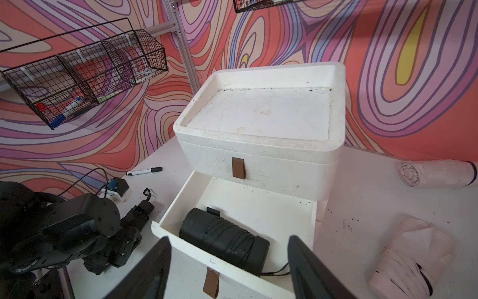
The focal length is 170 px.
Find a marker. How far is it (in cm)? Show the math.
Pixel: (155, 169)
Edge pixels: (126, 174), (162, 168)
Apparent size = sqrt((162 - 126)^2 + (174 - 168)^2) = 36 px
Physical size: about 14.4 cm
Depth = focal length * physical size / apparent size = 170 * 14.4 / 36 = 68.0 cm
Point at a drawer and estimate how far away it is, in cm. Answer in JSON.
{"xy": [274, 215], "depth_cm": 32.6}
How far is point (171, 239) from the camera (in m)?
0.27
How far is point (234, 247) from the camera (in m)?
0.27
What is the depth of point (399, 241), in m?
0.30
